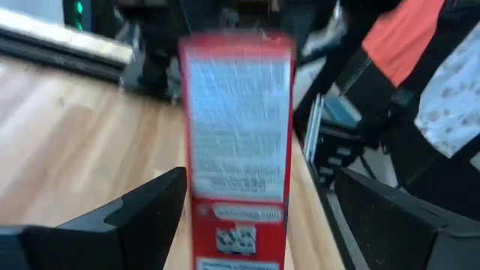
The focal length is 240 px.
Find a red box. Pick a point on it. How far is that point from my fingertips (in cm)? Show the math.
Where the fingertips would meet: at (264, 179), depth: about 11.0 cm
Red box: at (237, 64), depth: about 8.7 cm
Forward = object depth - fingertip depth = 8.7 - 11.0 = -2.3 cm
Right of the fingertips: about -1.2 cm
Down from the fingertips: about -4.5 cm
Total distance = sqrt(forward^2 + right^2 + down^2) = sqrt((-2.3)^2 + (-1.2)^2 + (-4.5)^2) = 5.2 cm
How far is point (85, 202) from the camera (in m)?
0.317
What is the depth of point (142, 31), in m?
0.428
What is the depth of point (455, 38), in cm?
49.8
